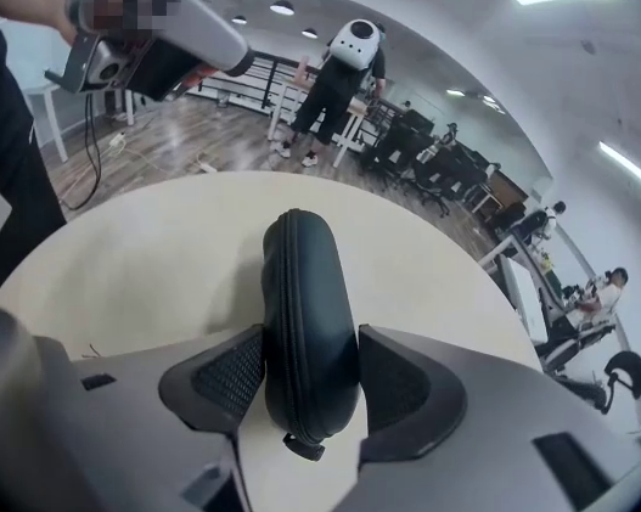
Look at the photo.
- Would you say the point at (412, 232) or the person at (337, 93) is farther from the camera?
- The person at (337, 93).
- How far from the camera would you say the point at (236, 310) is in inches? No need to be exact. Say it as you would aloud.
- Six inches.
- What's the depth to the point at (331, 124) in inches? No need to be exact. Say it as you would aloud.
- Sixty-five inches.
